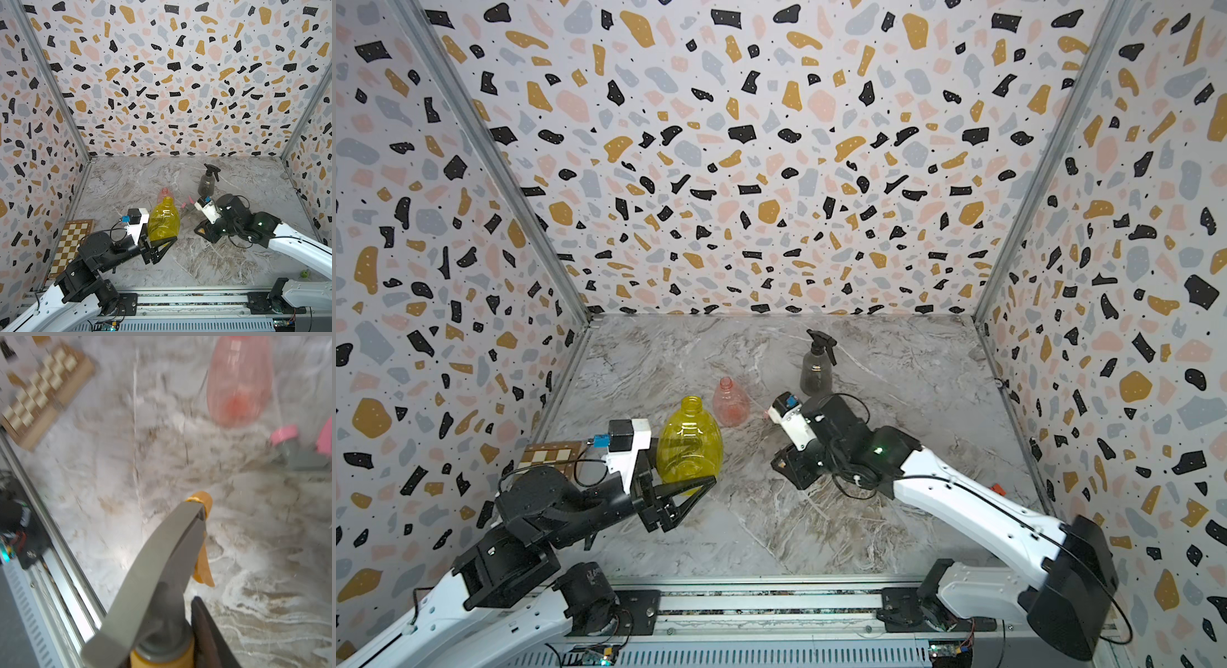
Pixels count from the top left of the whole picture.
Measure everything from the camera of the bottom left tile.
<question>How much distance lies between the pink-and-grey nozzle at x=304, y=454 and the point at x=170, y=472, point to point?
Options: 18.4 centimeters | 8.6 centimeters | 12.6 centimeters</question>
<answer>18.4 centimeters</answer>
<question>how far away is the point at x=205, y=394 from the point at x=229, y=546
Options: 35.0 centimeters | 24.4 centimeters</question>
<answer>24.4 centimeters</answer>
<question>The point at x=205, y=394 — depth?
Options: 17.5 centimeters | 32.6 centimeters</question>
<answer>32.6 centimeters</answer>
